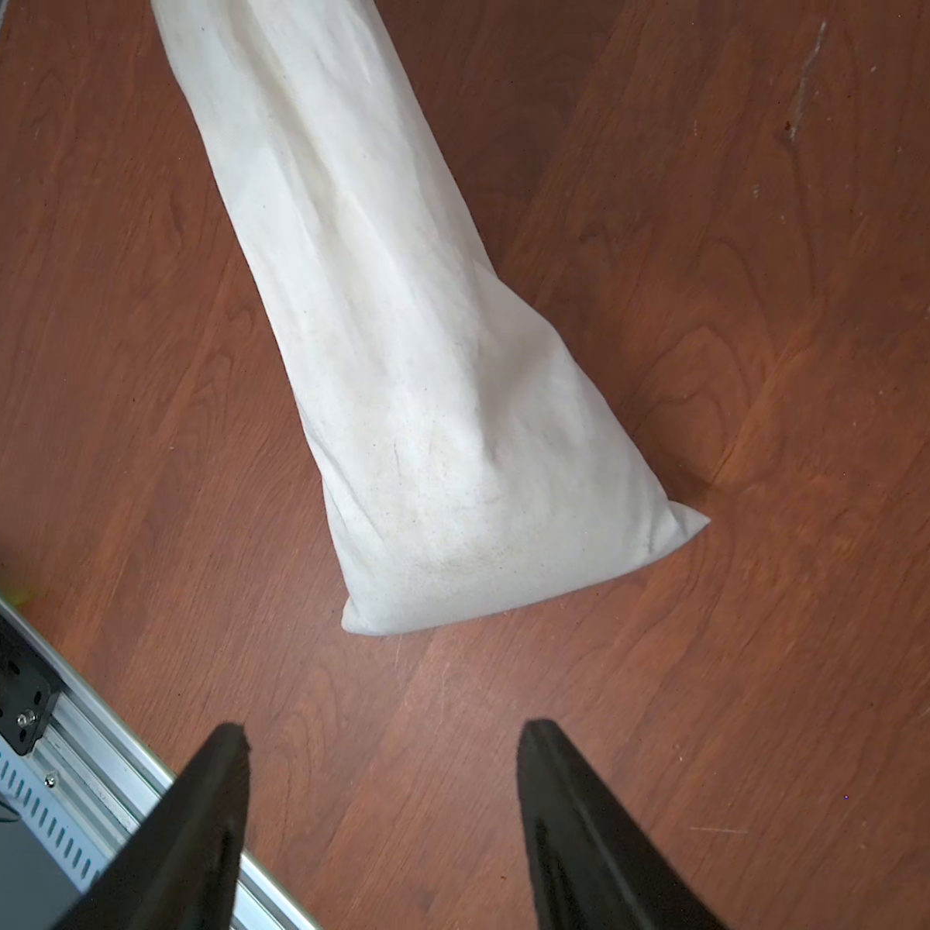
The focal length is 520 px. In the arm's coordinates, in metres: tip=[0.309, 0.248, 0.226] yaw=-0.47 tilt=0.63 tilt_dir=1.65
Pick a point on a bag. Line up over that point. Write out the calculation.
Bag: at (494, 495)
Going straight down, the gripper lands at: (505, 606)
Offset right in the picture ≈ 0.002 m
Offset up in the picture ≈ 0.043 m
Picture right, in the arm's axes = (cos(yaw), sin(yaw)) = (cos(-0.47), sin(-0.47)) = (0.892, -0.453)
Picture up, in the arm's axes = (-sin(yaw), cos(yaw)) = (0.453, 0.892)
Move = offset right × picture right + offset up × picture up = 0.002 × (0.892, -0.453) + 0.043 × (0.453, 0.892) = (0.021, 0.037) m
Target = tip + move = (0.309, 0.248) + (0.021, 0.037) = (0.330, 0.285) m
Distance to move = √(0.021² + 0.037²) = 0.043 m
Lined up before the move (within 0.02 m)? 0.043 ≥ 0.02, so no
